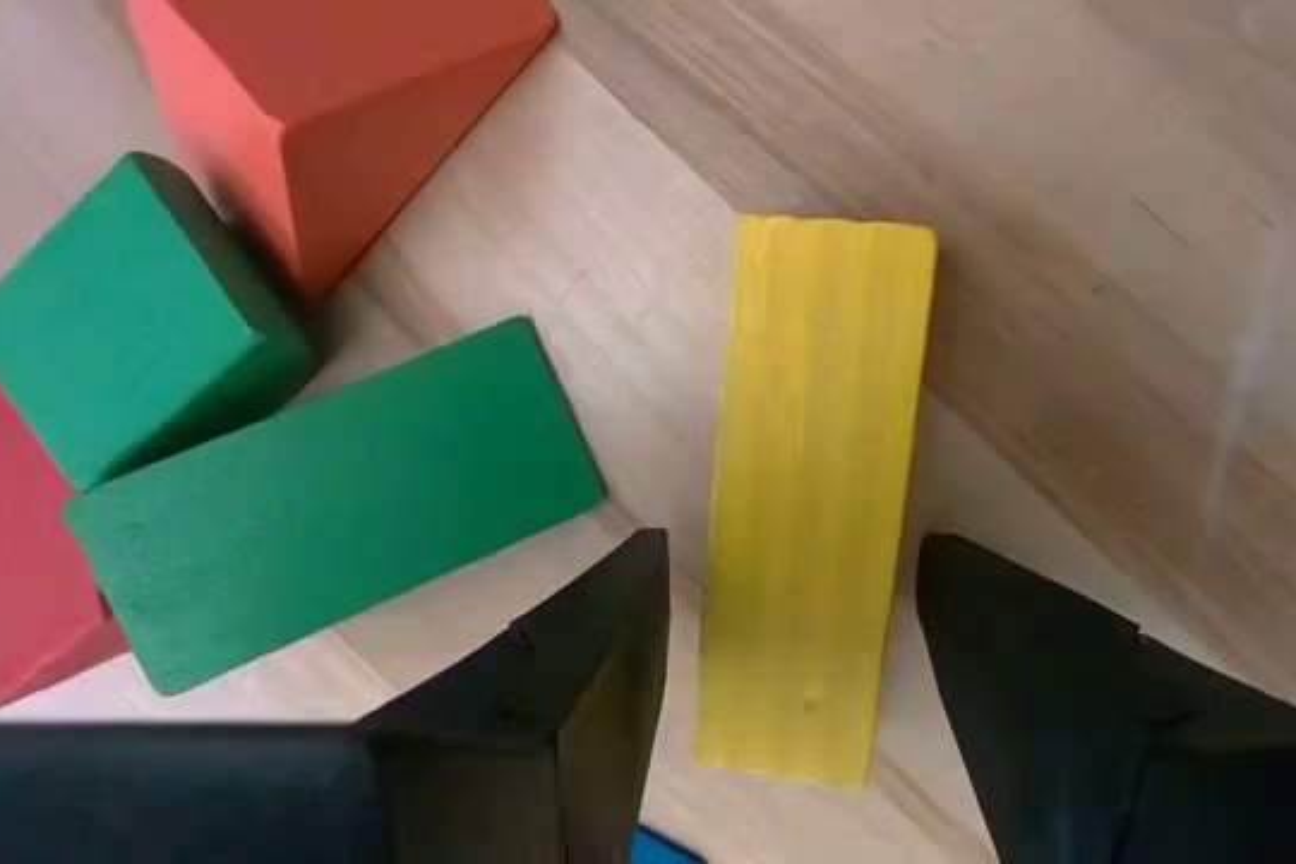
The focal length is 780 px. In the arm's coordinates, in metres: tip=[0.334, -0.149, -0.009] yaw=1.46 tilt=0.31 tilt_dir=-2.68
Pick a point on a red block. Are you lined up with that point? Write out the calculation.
Red block: pixel (46, 632)
Where the gripper would land: (805, 574)
Gap right in the image ≈ -0.098 m
Gap up in the image ≈ -0.006 m
Image right, in the arm's axes = (cos(yaw), sin(yaw)) = (cos(1.46), sin(1.46)) = (0.111, 0.994)
Image up, in the arm's axes = (-sin(yaw), cos(yaw)) = (-0.994, 0.111)
Move = gap right · image right + gap up · image up = -0.098 · (0.111, 0.994) + (-0.006) · (-0.994, 0.111) = (-0.005, -0.098) m
New position = tip + move = (0.334, -0.149) + (-0.005, -0.098) = (0.329, -0.247) m
Distance to move = √((-0.005)² + (-0.098)²) = 0.098 m
Lined up (within 0.02 m)? 0.098 ≥ 0.02, so no
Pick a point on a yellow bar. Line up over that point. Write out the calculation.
Yellow bar: pixel (836, 277)
Where the gripper would land: (805, 574)
Gap right in the image ≈ 0.006 m
Gap up in the image ≈ 0.039 m
Image right, in the arm's axes = (cos(yaw), sin(yaw)) = (cos(1.46), sin(1.46)) = (0.111, 0.994)
Image up, in the arm's axes = (-sin(yaw), cos(yaw)) = (-0.994, 0.111)
Move = gap right · image right + gap up · image up = 0.006 · (0.111, 0.994) + 0.039 · (-0.994, 0.111) = (-0.038, 0.010) m
New position = tip + move = (0.334, -0.149) + (-0.038, 0.010) = (0.296, -0.139) m
Distance to move = √((-0.038)² + 0.010²) = 0.039 m
Lined up already (within 0.02 m)? 0.039 ≥ 0.02, so no
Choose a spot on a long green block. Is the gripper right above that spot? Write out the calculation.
Long green block: pixel (277, 529)
Where the gripper would land: (805, 574)
Gap right in the image ≈ -0.066 m
Gap up in the image ≈ 0.008 m
Image right, in the arm's axes = (cos(yaw), sin(yaw)) = (cos(1.46), sin(1.46)) = (0.111, 0.994)
Image up, in the arm's axes = (-sin(yaw), cos(yaw)) = (-0.994, 0.111)
Move = gap right · image right + gap up · image up = -0.066 · (0.111, 0.994) + 0.008 · (-0.994, 0.111) = (-0.015, -0.065) m
New position = tip + move = (0.334, -0.149) + (-0.015, -0.065) = (0.319, -0.214) m
Distance to move = √((-0.015)² + (-0.065)²) = 0.067 m
Lined up (within 0.02 m)? 0.067 ≥ 0.02, so no
